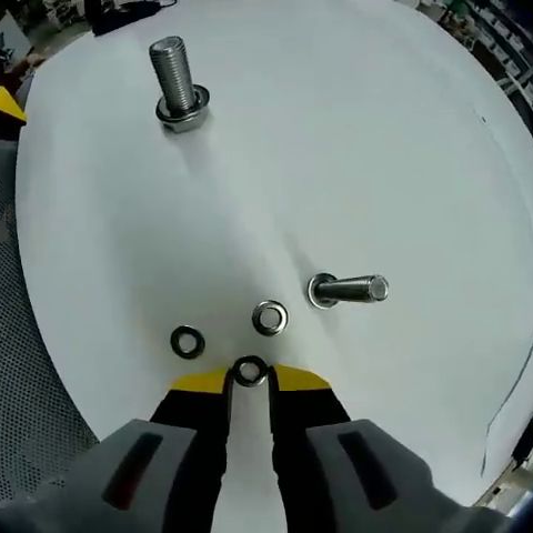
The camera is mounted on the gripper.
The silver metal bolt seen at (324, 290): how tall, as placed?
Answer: Its top is 6.2 cm up.
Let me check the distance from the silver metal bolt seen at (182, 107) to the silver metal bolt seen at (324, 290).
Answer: 13.8 cm
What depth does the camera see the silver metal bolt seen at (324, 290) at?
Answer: Roughly 11.2 cm.
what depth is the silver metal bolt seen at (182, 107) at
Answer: Roughly 12.2 cm from the viewpoint.
